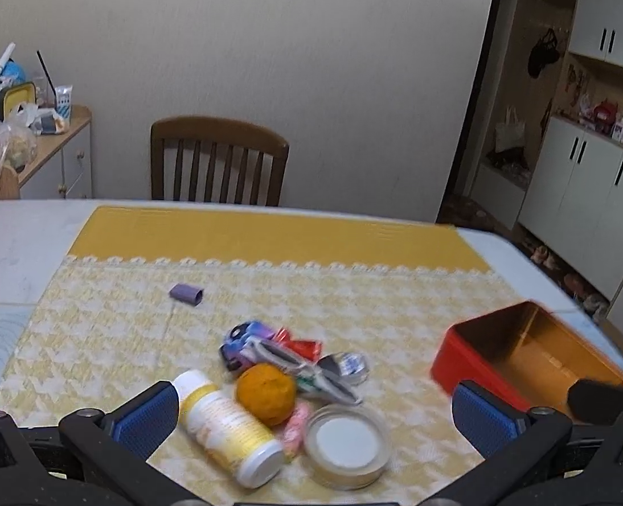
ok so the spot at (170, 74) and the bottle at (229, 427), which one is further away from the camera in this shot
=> the spot at (170, 74)
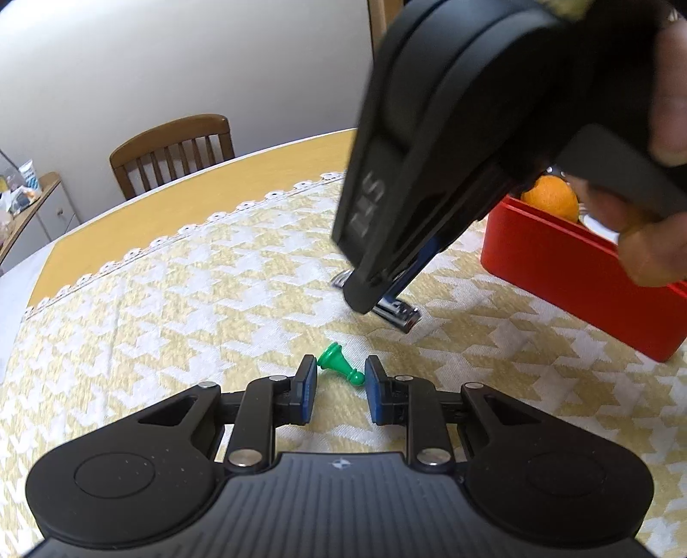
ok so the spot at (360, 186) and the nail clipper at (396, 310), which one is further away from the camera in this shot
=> the nail clipper at (396, 310)
